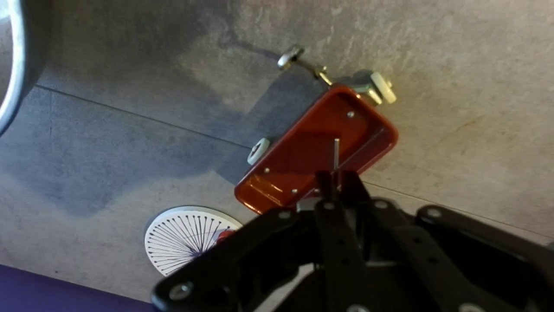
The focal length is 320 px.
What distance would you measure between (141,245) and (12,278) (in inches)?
6.23

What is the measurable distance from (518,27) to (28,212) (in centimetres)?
40.4

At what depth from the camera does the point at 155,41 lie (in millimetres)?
202

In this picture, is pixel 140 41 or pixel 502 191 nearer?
pixel 140 41

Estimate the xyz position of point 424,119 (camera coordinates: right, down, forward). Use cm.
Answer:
(9.6, -2.6, 20.9)

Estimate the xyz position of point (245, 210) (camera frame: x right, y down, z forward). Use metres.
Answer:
(-0.029, 0.044, 0.266)

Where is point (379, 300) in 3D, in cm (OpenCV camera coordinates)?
(2.4, 3.4, 7.6)

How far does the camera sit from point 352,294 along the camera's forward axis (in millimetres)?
74

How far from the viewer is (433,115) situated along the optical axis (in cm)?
20.7

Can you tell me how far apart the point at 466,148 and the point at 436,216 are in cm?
12.6

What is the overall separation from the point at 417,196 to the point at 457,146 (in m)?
0.048

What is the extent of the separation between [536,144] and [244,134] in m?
0.197

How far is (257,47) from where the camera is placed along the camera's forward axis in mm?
197

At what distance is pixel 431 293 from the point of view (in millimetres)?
76

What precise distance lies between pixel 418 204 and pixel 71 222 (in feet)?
1.004

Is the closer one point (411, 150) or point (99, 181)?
point (411, 150)

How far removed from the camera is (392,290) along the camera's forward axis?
0.283ft

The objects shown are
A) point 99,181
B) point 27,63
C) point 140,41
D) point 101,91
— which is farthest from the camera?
point 99,181

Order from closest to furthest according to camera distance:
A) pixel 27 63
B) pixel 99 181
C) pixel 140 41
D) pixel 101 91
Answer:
1. pixel 27 63
2. pixel 140 41
3. pixel 101 91
4. pixel 99 181

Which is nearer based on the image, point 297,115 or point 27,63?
point 27,63

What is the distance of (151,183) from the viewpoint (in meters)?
0.261

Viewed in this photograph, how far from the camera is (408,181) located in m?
0.235

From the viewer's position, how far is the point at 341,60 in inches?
7.68
